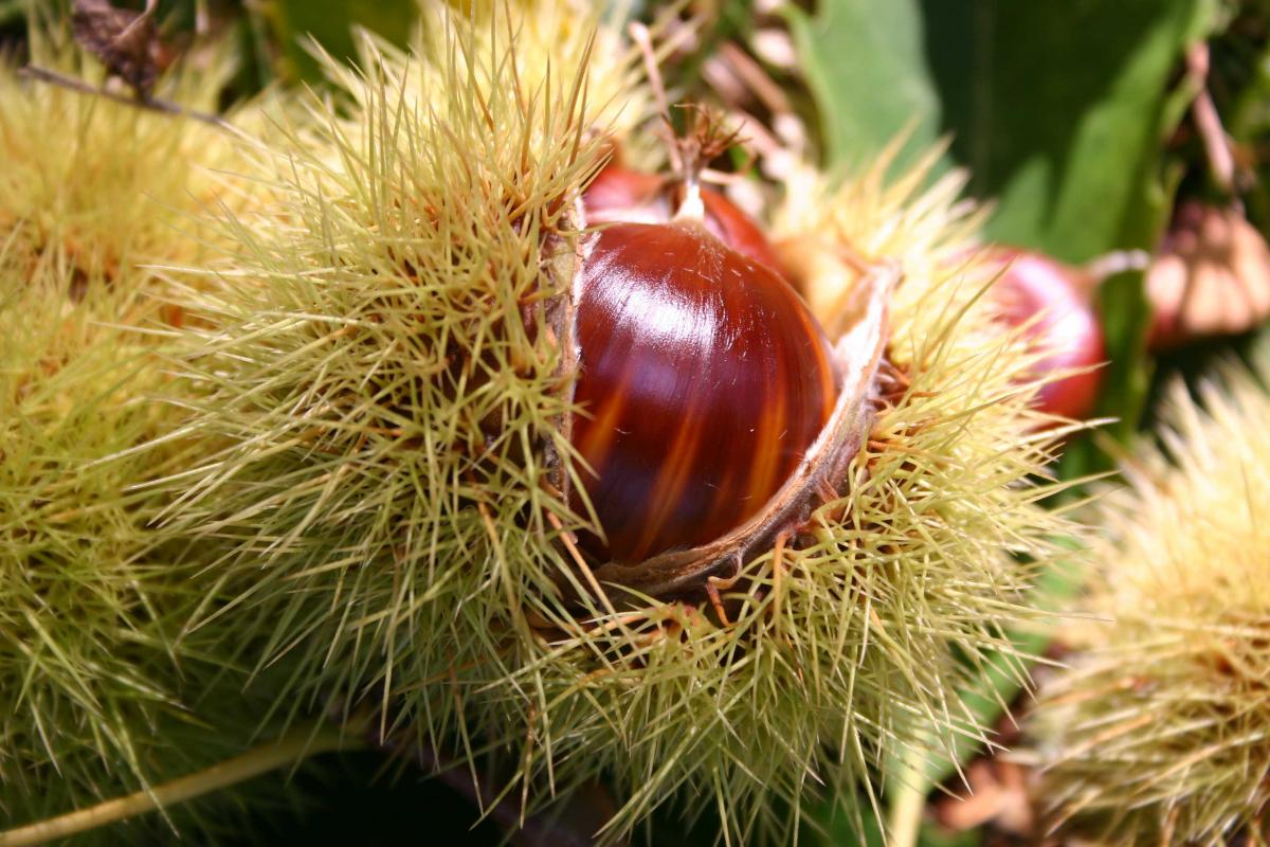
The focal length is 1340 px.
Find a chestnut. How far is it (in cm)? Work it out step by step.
Pixel: (704, 388)
Edge pixels: (685, 182), (707, 590)
Apparent span = sqrt((707 - 685)^2 + (590 - 182)^2) = 409 px
True span ≈ 3.0 cm
Depth = focal length * true span / apparent span = 1340 * 3.0 / 409 = 9.8 cm
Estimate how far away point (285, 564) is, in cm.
9.7
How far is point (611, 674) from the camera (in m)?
0.095
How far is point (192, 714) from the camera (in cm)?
11.2
